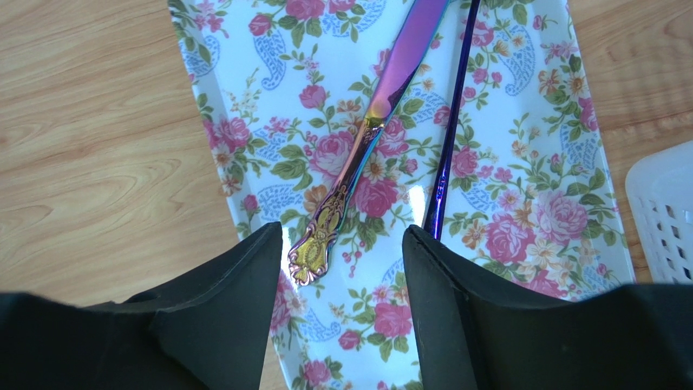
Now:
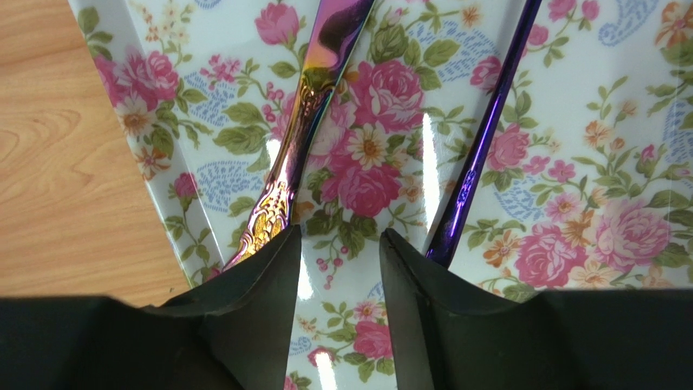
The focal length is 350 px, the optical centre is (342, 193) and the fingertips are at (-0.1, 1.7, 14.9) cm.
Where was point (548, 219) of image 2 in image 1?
[502, 209]
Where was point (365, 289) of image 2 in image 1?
[379, 275]
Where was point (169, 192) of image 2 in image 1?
[240, 206]
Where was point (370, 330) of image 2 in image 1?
[386, 311]
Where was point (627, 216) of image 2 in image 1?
[555, 203]
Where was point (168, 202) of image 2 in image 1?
[239, 212]
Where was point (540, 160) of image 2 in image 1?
[487, 168]
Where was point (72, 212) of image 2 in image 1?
[164, 232]
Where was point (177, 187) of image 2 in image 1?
[245, 203]
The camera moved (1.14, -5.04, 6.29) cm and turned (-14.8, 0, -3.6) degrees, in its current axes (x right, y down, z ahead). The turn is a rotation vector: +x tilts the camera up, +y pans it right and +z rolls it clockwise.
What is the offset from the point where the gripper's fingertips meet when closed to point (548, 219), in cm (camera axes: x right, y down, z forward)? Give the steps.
Same point in image 1: (502, 209)
Lens distortion: small
Corrected for the turn = (502, 209) rotated by (14.8, 0, 3.6) degrees = (506, 128)
Shift in y = 128 - 219 = -91 px
Pixels from centre = 128 - 193 = -65 px
Depth = (focal length * move down - pixels from centre * move ahead) / shift = (350 * (-5.04) - (-65) * 6.29) / (-91) = (-1764 - (-408.85)) / (-91) = -1355.15 / (-91) = 14.9 cm
Right of the camera = (x - centre x) * depth / focal length = (548 - 342) * 14.9 / 350 = 8.8 cm
Down from the camera = (y - centre y) * depth / focal length = (219 - 193) * 14.9 / 350 = 1.1 cm
From the fingertips = (right, down, depth) - fingertips = (8.8, 1.1, 14.9) - (-0.1, 1.7, 14.9) = (8.9, -0.6, 0.0) cm
Between the fingers? no
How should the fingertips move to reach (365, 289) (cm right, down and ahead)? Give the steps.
Same point in image 1: (379, 275)
Lens distortion: small
Corrected for the turn = (379, 275) rotated by (14.8, 0, 3.6) degrees = (376, 185)
Shift in y = 185 - 289 = -104 px
Pixels from centre = 185 - 193 = -8 px
Depth = (focal length * move down - pixels from centre * move ahead) / shift = (350 * (-5.04) - (-8) * 6.29) / (-104) = (-1764 - (-50.32)) / (-104) = -1713.68 / (-104) = 16.5 cm
Right of the camera = (x - centre x) * depth / focal length = (365 - 342) * 16.5 / 350 = 1.1 cm
Down from the camera = (y - centre y) * depth / focal length = (289 - 193) * 16.5 / 350 = 4.5 cm
From the fingertips = (right, down, depth) - fingertips = (1.1, 4.5, 16.5) - (-0.1, 1.7, 14.9) = (1.2, 2.8, 1.6) cm
Between the fingers? no
